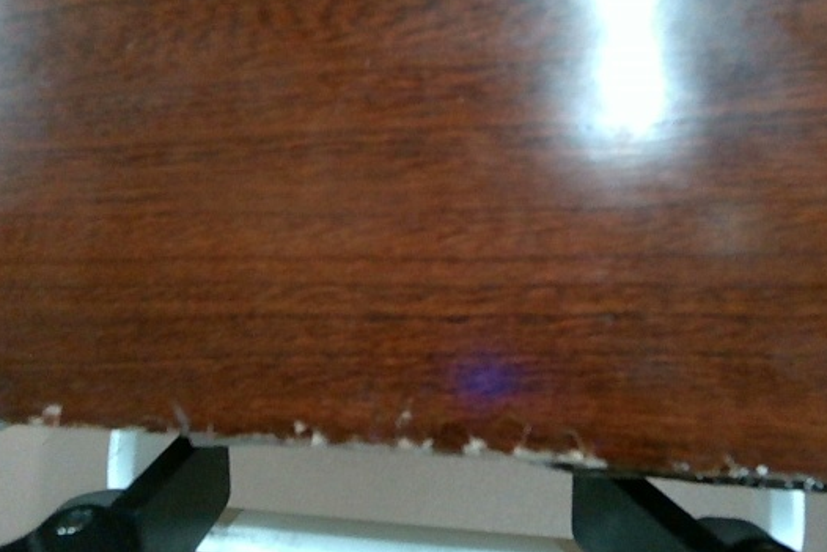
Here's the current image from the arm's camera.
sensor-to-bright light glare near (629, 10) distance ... 3.9 inches
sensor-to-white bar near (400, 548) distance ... 5.7 inches
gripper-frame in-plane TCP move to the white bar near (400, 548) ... Left by 0.1 inches; down by 0.6 inches
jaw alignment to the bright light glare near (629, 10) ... Right by 1.6 inches; up by 4.0 inches
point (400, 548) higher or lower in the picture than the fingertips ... Lower
